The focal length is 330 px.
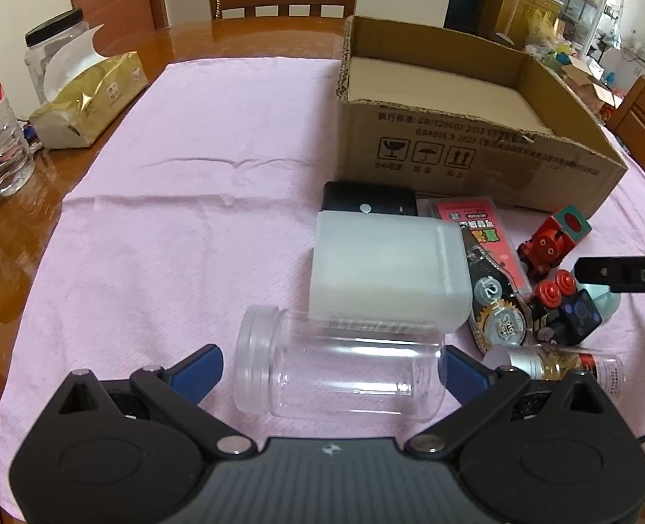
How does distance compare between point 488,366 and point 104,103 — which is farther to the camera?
point 104,103

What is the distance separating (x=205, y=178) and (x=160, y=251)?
0.074 m

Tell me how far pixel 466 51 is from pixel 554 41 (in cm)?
368.1

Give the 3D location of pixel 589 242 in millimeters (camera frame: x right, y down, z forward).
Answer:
(250, -20, 234)

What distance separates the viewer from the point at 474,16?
2801 mm

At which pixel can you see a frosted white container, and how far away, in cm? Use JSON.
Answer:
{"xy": [390, 273], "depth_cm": 16.4}

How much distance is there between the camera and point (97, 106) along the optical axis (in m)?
0.270

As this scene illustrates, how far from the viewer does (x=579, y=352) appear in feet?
0.456

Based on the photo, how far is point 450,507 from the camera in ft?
0.129

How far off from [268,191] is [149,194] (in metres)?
0.100

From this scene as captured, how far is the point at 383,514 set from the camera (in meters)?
0.040

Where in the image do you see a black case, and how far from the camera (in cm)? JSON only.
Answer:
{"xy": [370, 201], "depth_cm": 23.1}

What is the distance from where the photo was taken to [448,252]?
170mm

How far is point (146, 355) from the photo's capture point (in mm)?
172

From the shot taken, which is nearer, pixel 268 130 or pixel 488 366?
pixel 488 366

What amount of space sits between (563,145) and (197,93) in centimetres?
37.0

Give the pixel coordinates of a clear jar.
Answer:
(339,368)

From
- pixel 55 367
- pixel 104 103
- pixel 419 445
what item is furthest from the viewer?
pixel 104 103

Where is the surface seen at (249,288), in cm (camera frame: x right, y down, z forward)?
(-4.5, 1.6, 20.0)

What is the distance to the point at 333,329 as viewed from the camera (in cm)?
13.7
